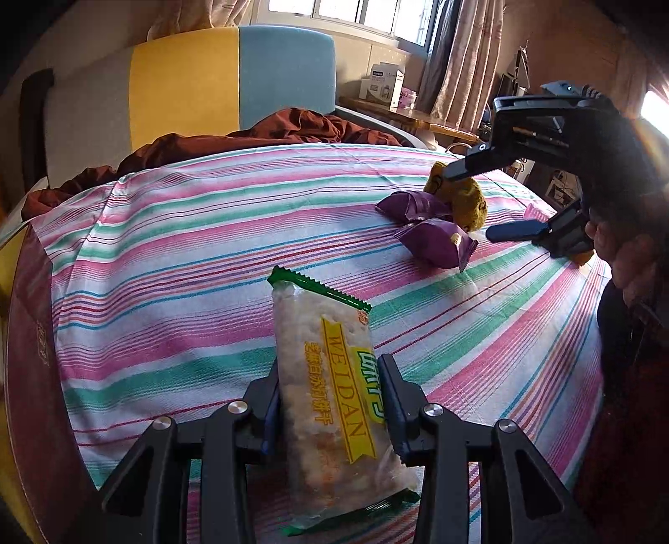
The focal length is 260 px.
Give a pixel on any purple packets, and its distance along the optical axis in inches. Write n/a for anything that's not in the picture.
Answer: (439, 243), 6.9 inches
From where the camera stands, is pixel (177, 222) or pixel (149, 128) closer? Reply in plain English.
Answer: Of pixel (149, 128) and pixel (177, 222), the one nearer the lens is pixel (177, 222).
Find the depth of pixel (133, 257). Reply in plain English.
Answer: In camera coordinates, pixel (133, 257) has a depth of 6.1 inches.
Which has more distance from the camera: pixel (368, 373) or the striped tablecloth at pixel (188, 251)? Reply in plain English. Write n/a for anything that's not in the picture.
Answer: In terms of distance to the camera, between the striped tablecloth at pixel (188, 251) and pixel (368, 373) the larger belongs to the striped tablecloth at pixel (188, 251).
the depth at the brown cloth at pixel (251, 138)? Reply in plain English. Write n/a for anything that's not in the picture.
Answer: From the viewpoint of this photo, the brown cloth at pixel (251, 138) is 13.9 inches away.
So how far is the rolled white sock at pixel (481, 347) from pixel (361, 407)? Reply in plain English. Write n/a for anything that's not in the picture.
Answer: n/a
